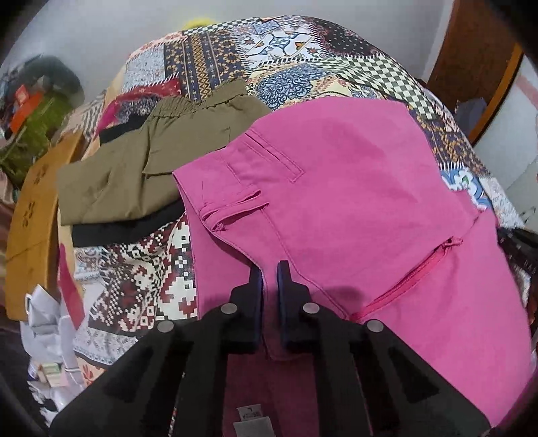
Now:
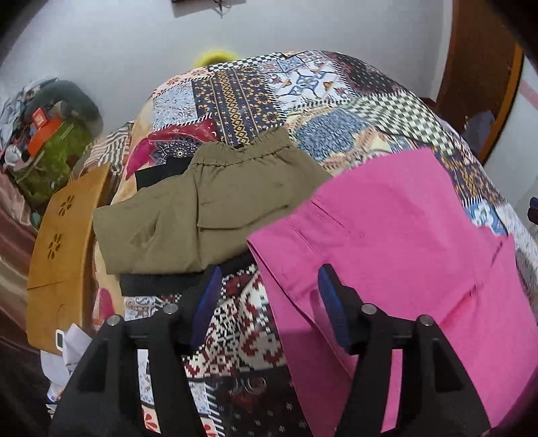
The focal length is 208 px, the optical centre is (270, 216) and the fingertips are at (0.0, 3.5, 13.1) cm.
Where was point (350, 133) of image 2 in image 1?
[309, 80]
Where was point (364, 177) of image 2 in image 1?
[310, 112]
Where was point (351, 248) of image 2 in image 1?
[288, 184]
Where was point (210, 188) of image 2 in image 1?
[161, 137]
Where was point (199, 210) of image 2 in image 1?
[148, 159]
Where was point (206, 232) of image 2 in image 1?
[151, 178]
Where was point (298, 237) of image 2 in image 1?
[226, 170]
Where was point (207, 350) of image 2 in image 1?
[143, 302]
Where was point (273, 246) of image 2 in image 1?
[197, 178]
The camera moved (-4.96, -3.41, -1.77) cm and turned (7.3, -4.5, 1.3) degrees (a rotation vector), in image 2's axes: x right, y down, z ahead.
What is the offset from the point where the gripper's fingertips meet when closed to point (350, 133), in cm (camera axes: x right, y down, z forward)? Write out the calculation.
Match in image 1: (309, 80)
Lens distortion: too large to triangulate
Depth by eye ≈ 27.5 cm
Right of the camera ≈ 12.0 cm
Down from the camera ≈ -12.4 cm
From the fingertips = (right, down, depth) - fingertips = (12.0, -12.4, 27.5) - (0.0, 3.5, 13.1) = (12.0, -15.9, 14.4) cm
If I closed now, would that point be between the fingertips? no
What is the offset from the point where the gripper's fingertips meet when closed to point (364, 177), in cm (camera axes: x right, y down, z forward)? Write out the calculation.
Match in image 1: (310, 112)
Lens distortion: too large to triangulate
Depth by eye ≈ 19.6 cm
Right of the camera ≈ 9.7 cm
Down from the camera ≈ -4.0 cm
From the fingertips = (right, down, depth) - fingertips = (9.7, -4.0, 19.6) - (0.0, 3.5, 13.1) = (9.7, -7.5, 6.5) cm
If I closed now, would that point be between the fingertips? no
